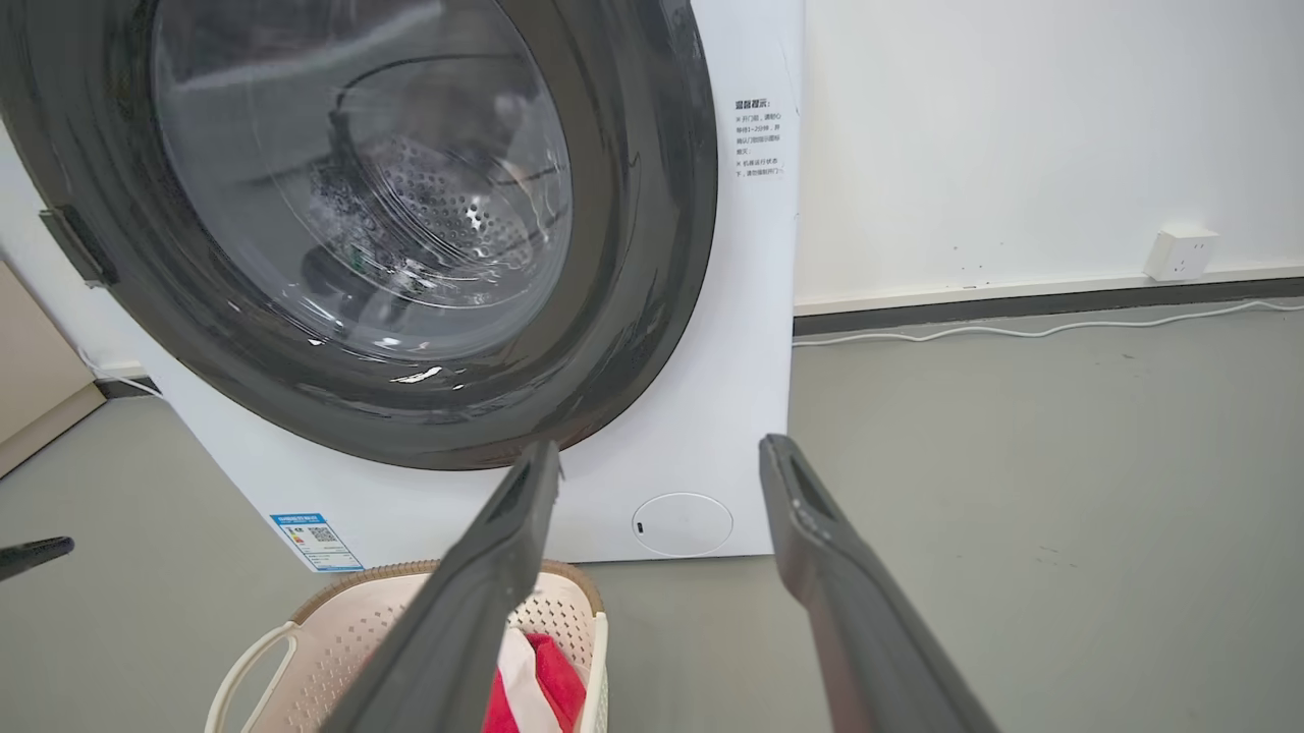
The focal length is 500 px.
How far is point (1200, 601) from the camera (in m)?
0.502
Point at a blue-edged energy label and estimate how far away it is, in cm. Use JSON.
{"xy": [315, 542], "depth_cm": 61.3}
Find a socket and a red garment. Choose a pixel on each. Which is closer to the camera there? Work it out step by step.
Socket: at (1180, 252), depth: about 90.8 cm
Red garment: at (550, 671), depth: about 48.1 cm
Compare the depths: 48.1 < 90.8
Closer: red garment
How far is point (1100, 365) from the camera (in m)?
0.867
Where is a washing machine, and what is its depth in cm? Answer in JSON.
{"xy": [734, 304], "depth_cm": 40.4}
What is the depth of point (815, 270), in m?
1.007
